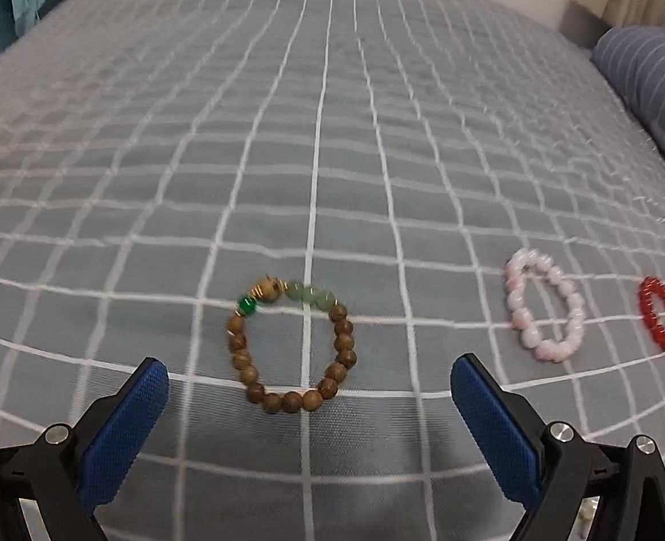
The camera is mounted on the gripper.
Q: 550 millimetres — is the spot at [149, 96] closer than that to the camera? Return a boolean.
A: true
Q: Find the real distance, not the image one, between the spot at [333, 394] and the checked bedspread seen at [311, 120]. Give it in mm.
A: 225 millimetres
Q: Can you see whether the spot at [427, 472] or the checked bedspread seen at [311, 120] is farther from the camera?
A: the checked bedspread seen at [311, 120]
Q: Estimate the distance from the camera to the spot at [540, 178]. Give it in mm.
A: 286 millimetres
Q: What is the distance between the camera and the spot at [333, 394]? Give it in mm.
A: 137 millimetres
